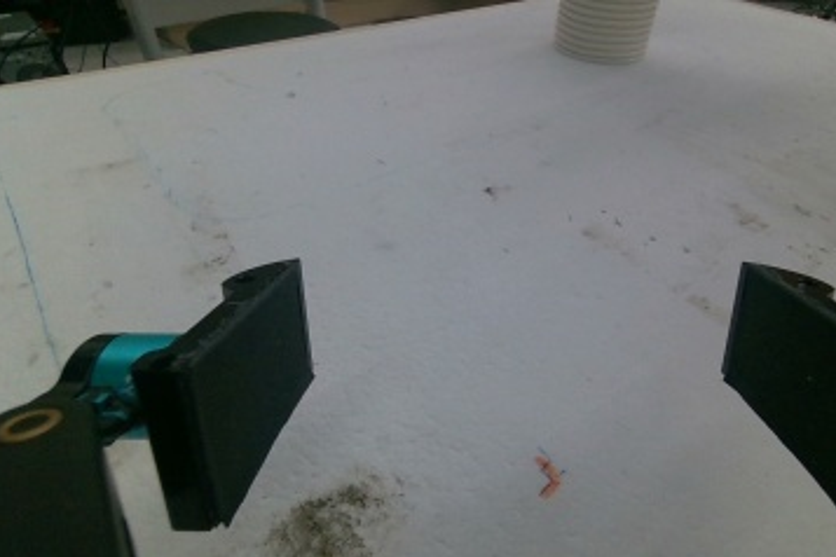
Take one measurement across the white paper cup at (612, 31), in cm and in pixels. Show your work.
Actual size ≈ 6.6 cm
Opposite edges: (558, 31), (649, 31)
Size in the image = 649 − 558 = 91 px
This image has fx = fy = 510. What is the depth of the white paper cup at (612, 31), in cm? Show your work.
Distance = focal length × actual size / size in the image = 510 × 6.6 / 91 = 37.0 cm
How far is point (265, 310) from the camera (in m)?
0.084
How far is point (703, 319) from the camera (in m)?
0.180
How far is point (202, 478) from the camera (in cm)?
6.6
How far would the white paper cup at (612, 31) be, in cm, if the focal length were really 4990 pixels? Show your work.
Distance = focal length × actual size / size in the image = 4990 × 6.6 / 91 = 361.9 cm
